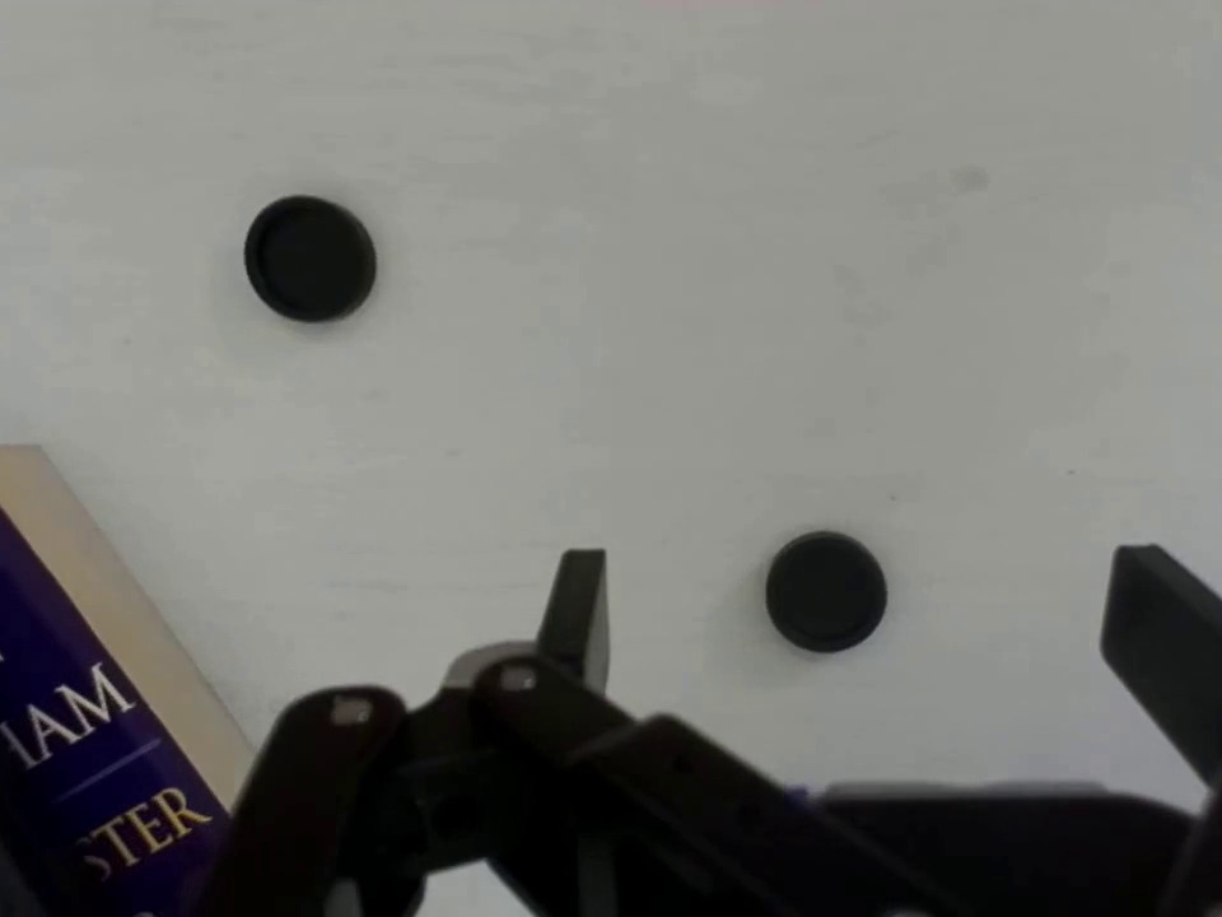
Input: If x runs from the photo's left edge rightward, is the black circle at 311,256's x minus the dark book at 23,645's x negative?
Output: No.
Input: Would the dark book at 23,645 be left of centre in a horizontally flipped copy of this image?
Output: No.
